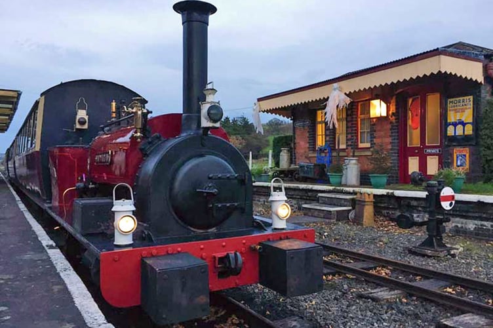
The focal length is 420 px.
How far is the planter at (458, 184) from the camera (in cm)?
884.4
